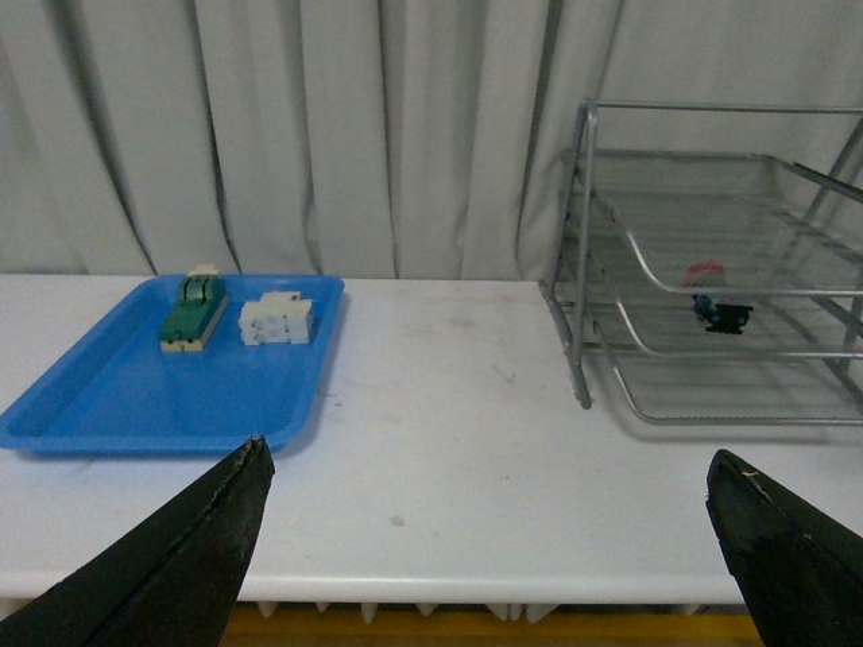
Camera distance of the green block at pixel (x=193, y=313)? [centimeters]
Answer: 62.2
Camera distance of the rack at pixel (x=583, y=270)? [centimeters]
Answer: 54.9
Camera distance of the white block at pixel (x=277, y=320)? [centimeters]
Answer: 60.7
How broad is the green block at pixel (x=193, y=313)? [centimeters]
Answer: 5.6
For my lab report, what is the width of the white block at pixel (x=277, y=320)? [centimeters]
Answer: 8.1
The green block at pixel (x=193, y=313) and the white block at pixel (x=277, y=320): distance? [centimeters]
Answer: 10.3
